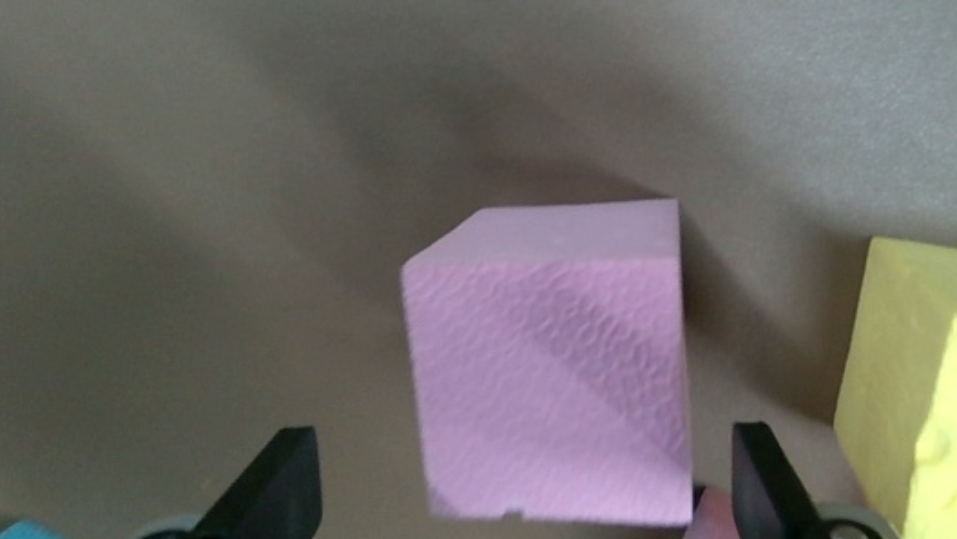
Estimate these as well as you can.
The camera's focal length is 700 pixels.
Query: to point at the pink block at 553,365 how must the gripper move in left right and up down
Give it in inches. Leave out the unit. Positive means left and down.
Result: -0.3, -1.0
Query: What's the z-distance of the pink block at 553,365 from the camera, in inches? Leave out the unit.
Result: 5.6
